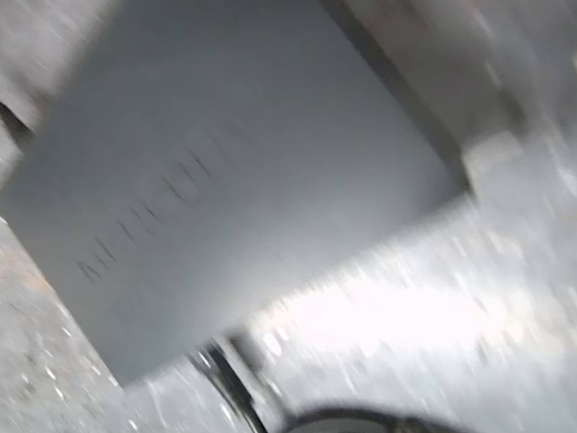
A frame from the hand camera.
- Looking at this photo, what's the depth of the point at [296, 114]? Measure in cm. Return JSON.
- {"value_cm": 13.3}
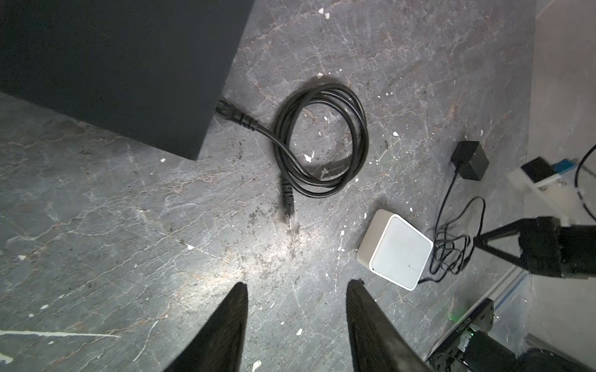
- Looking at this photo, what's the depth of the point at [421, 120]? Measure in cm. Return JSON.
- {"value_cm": 27.8}
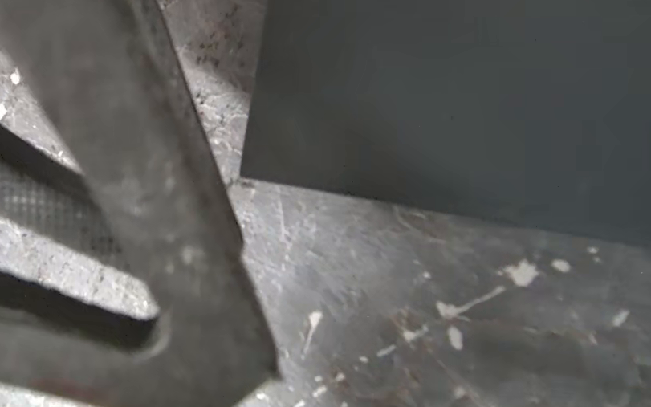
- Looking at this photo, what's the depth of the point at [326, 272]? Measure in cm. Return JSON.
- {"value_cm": 14.4}
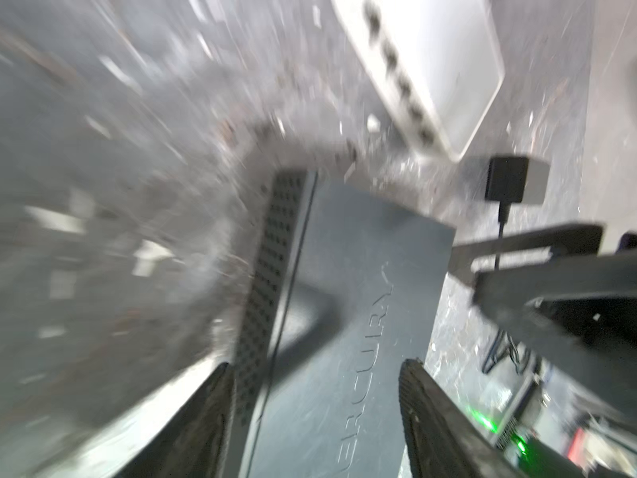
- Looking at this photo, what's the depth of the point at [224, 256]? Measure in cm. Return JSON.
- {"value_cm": 10.2}
